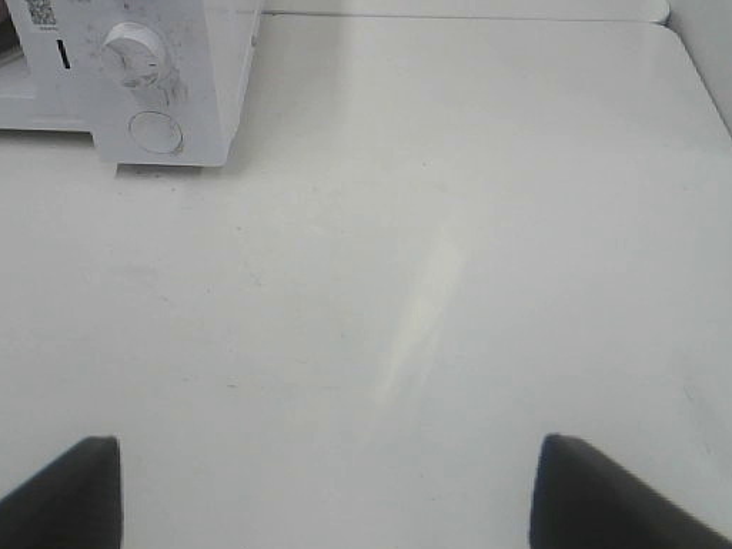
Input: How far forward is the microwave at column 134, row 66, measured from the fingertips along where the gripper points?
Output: 14.2 inches
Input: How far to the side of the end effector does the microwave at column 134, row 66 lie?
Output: left: 4.4 inches
